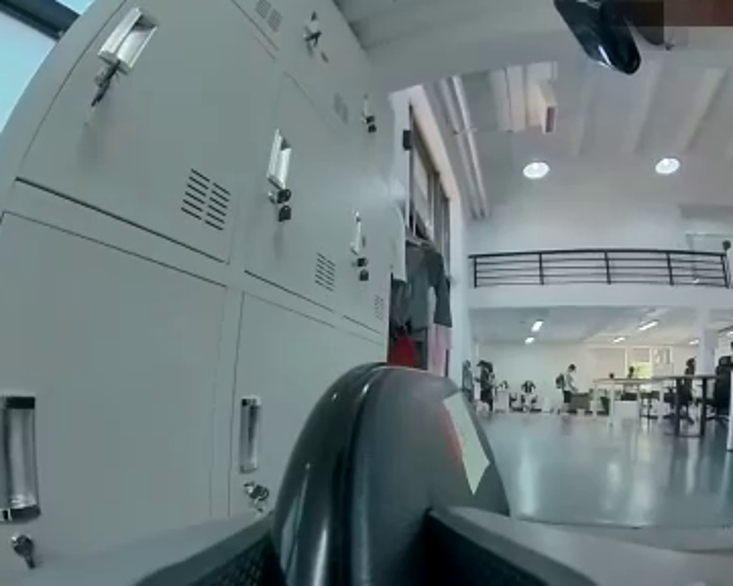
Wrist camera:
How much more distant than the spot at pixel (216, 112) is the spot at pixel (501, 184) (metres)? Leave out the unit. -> 6.66
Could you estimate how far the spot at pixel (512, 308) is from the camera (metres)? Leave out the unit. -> 6.59
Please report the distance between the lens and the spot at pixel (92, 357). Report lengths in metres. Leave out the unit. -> 0.21
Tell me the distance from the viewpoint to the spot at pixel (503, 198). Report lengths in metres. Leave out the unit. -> 7.02
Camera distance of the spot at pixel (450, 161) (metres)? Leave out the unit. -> 5.56
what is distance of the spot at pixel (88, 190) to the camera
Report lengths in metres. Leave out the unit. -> 0.23
